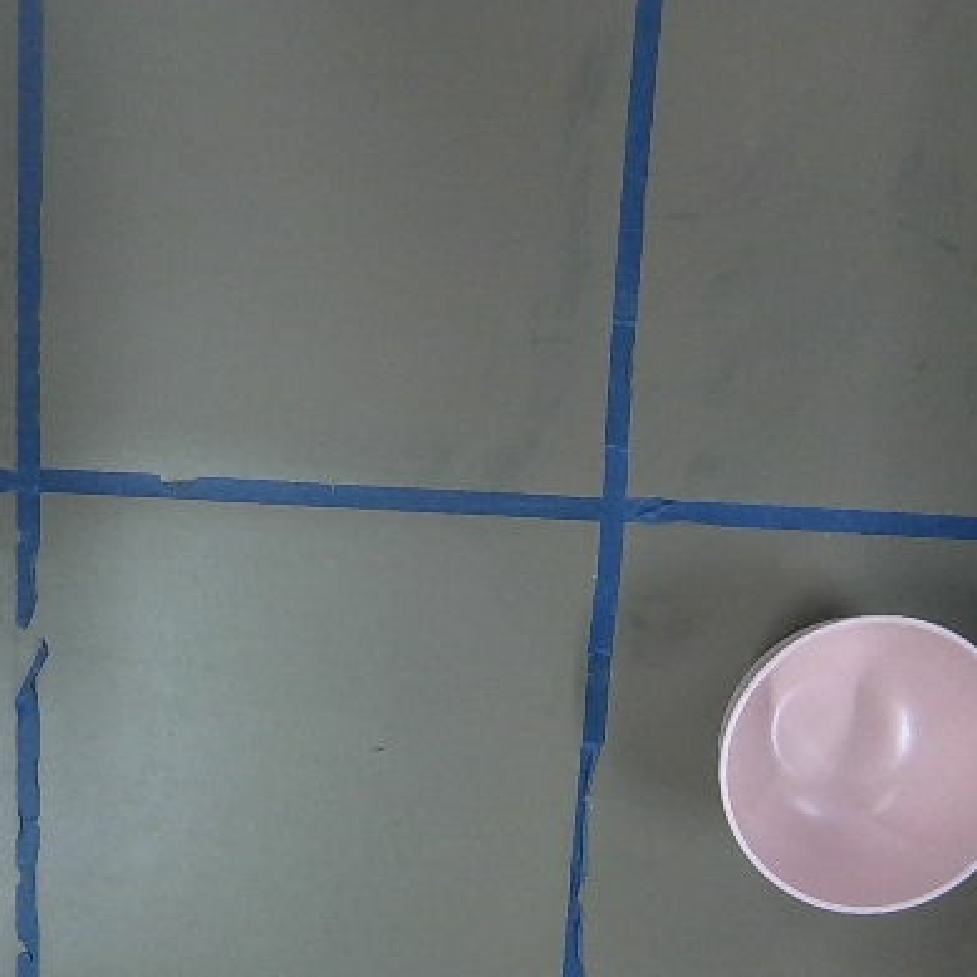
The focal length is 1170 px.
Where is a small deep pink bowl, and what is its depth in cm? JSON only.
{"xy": [875, 764], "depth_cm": 49.4}
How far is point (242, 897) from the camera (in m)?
0.508
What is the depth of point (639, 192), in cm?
46.3
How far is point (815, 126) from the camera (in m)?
0.460
